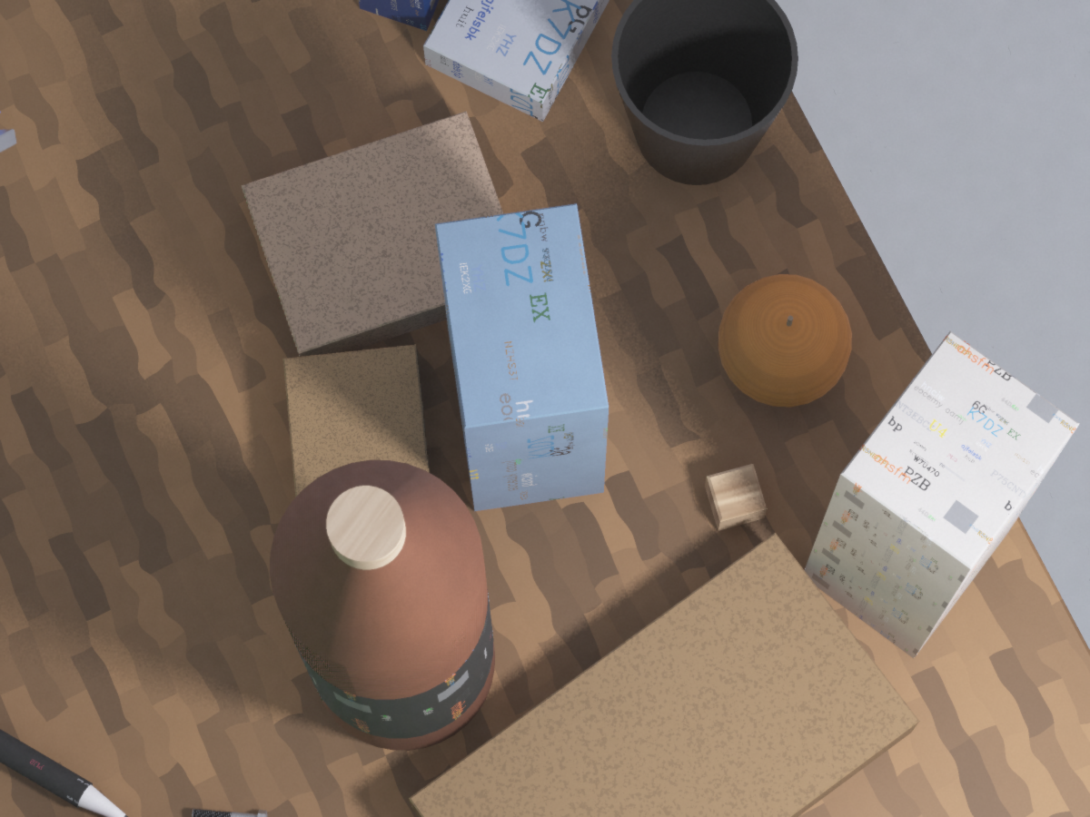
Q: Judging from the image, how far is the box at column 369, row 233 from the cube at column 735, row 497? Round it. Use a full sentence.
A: From the box at column 369, row 233 to the cube at column 735, row 497 it is 0.2 metres.
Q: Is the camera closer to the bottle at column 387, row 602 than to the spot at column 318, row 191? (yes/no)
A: Yes.
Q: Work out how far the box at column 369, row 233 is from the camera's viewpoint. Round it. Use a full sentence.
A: Measured from the camera, the box at column 369, row 233 is 1.6 metres away.
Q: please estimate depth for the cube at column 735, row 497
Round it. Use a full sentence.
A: Measured from the camera, the cube at column 735, row 497 is 1.5 metres away.
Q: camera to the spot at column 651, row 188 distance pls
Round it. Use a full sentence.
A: Relative to the camera, the spot at column 651, row 188 sits at a depth of 1.6 metres.
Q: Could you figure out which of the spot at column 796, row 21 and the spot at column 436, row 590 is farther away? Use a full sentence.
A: In terms of distance to the camera, between the spot at column 796, row 21 and the spot at column 436, row 590 the larger belongs to the spot at column 796, row 21.
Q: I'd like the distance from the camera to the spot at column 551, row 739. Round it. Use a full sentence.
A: Along the camera's viewing axis, the spot at column 551, row 739 is 1.5 metres out.
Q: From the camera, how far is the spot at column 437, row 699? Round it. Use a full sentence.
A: The spot at column 437, row 699 is at a depth of 1.4 metres.
